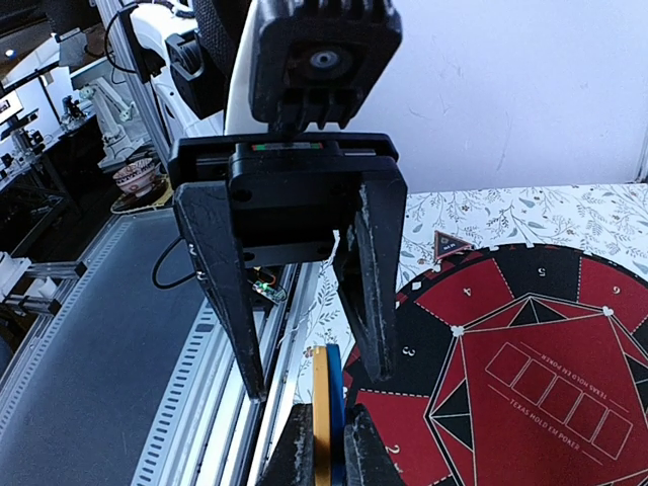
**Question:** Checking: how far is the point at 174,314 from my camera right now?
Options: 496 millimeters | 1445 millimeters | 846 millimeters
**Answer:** 496 millimeters

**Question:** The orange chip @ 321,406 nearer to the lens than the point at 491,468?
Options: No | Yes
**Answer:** Yes

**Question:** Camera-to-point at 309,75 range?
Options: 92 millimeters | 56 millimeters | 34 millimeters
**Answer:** 92 millimeters

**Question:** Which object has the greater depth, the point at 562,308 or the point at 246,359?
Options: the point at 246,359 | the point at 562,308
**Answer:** the point at 562,308

